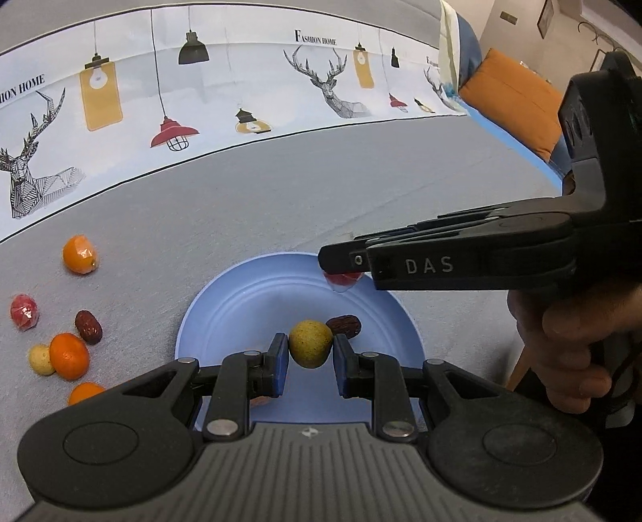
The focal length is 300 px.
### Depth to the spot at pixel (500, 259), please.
About 8.8 centimeters.

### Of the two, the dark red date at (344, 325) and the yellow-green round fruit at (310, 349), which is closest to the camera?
The yellow-green round fruit.

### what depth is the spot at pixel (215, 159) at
About 38.9 centimeters.

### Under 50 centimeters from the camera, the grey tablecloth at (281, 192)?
Yes.

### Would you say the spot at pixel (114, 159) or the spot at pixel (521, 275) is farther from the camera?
The spot at pixel (114, 159).

